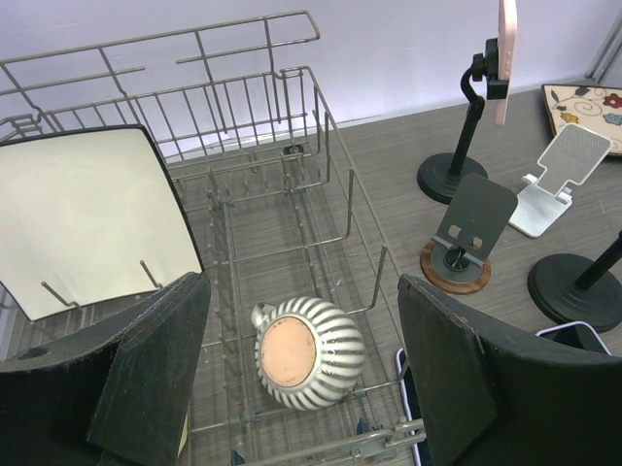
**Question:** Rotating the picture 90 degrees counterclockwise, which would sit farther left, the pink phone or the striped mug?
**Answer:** the pink phone

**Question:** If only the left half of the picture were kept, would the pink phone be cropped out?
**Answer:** yes

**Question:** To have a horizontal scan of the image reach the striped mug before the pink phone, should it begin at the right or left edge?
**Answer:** left

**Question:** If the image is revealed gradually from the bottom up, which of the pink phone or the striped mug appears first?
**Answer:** the striped mug

